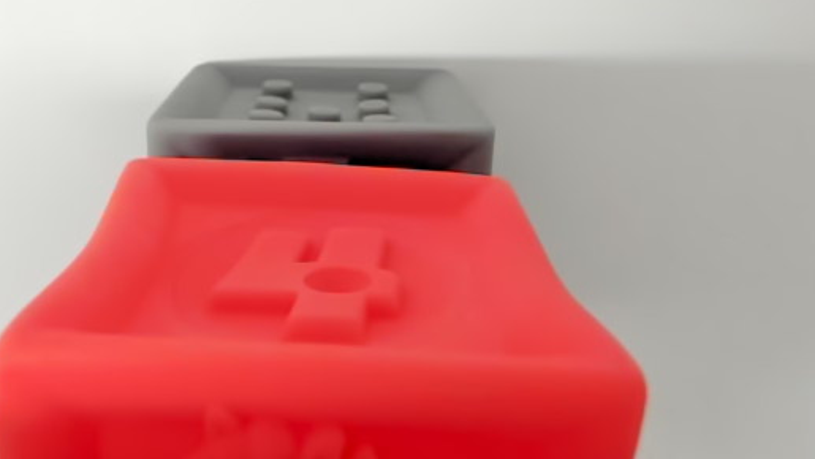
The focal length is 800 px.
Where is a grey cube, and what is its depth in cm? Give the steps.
Position in the image: (421, 128)
Endpoints: (161, 104), (490, 122)
Span in the image = √((490 - 161)² + (122 - 104)²) = 329 px
Physical span ≈ 5.4 cm
Distance from the camera = focal length × physical span / span in the image = 800 × 5.4 / 329 = 13.1 cm
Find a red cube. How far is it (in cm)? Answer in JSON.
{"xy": [231, 428], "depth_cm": 6.9}
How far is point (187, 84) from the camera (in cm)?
15.2
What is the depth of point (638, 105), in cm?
17.3
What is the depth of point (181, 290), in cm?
8.0
